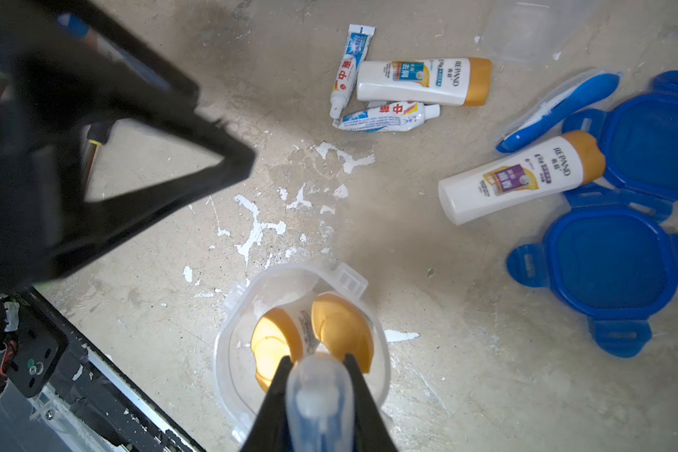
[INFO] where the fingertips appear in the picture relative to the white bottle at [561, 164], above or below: Below
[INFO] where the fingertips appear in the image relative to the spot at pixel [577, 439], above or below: Above
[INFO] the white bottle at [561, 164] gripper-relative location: Right 20 centimetres, up 4 centimetres, forward 14 centimetres
